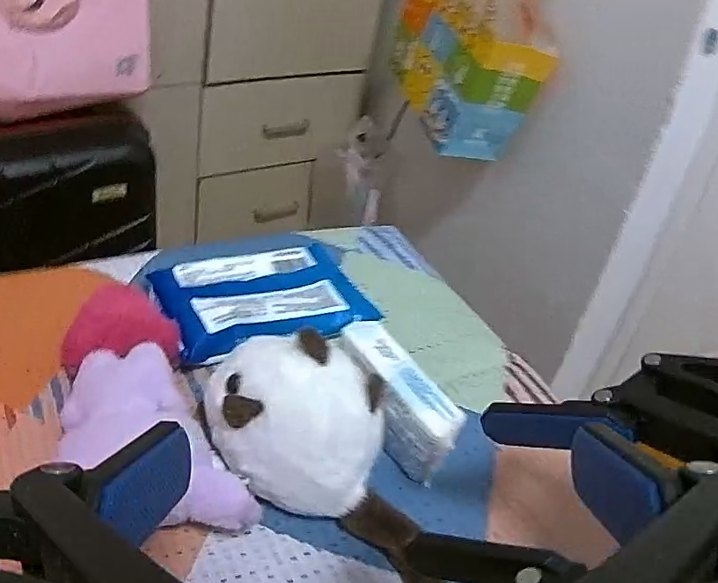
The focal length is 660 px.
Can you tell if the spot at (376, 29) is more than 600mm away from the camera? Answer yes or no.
Yes.
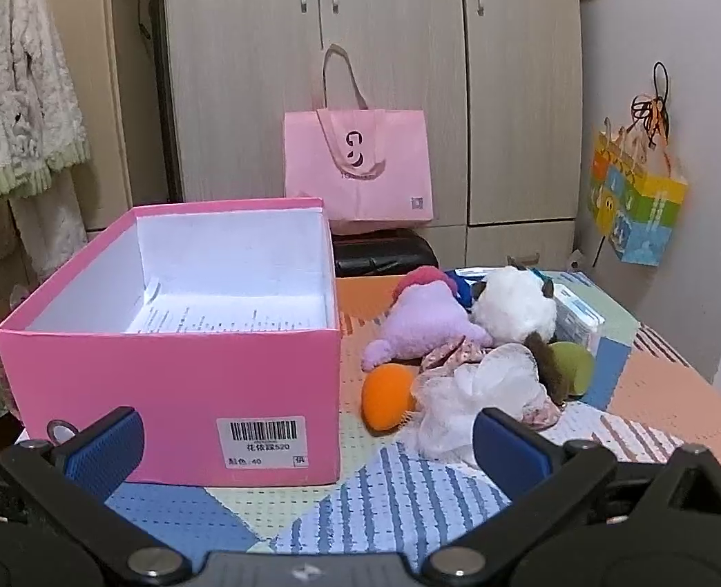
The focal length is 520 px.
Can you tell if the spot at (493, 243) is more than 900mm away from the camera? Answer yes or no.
Yes.
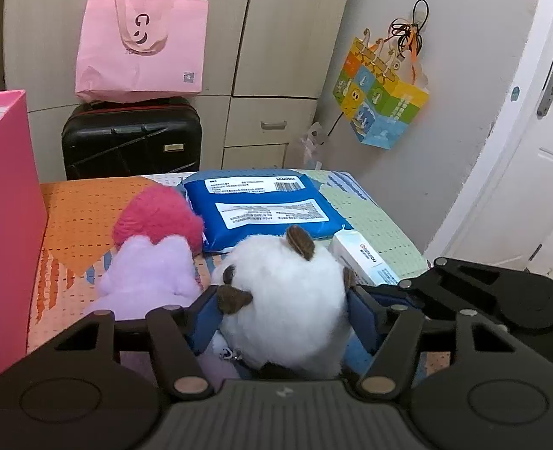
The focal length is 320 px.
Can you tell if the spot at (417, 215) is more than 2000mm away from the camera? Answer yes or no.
No.
